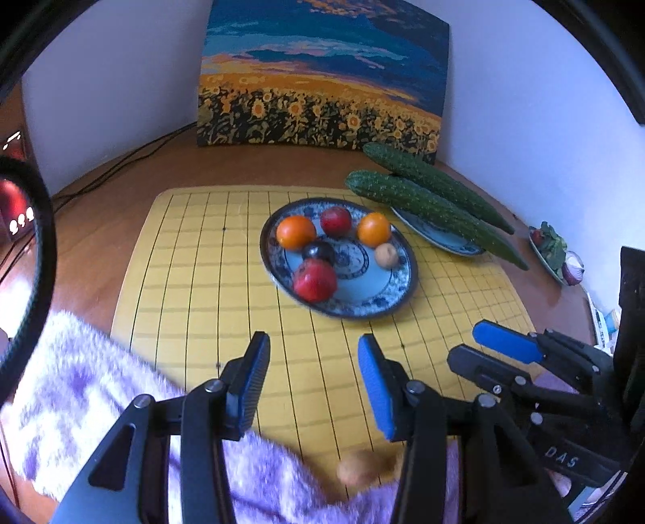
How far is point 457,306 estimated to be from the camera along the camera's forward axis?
0.733 feet

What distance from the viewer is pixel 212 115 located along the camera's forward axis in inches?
12.45

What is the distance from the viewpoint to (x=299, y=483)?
0.103 m

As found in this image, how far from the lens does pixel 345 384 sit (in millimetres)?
159

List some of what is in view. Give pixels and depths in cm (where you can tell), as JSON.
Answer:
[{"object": "purple fuzzy cloth", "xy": [81, 387]}, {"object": "small tan fruit", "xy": [386, 255], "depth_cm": 21.5}, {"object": "blue patterned plate", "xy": [399, 290], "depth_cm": 20.9}, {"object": "dark plum", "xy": [319, 251], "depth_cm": 19.2}]

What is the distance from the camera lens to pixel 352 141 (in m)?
0.407

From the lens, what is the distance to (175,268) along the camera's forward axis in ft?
0.626

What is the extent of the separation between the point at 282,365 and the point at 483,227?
0.269 metres

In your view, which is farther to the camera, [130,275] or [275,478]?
[130,275]

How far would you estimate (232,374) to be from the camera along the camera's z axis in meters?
0.088

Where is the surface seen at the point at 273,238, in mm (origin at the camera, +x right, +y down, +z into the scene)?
(-36, -33, 219)

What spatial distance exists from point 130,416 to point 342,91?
1.590ft

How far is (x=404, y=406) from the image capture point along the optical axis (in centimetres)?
6.8

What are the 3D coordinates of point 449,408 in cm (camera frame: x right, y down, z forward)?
(4.6, 4.4, 6.5)

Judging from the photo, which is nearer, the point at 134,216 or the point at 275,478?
the point at 275,478

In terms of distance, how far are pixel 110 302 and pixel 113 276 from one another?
0.096 feet

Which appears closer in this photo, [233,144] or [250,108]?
[250,108]

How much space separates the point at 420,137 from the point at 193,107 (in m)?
0.458
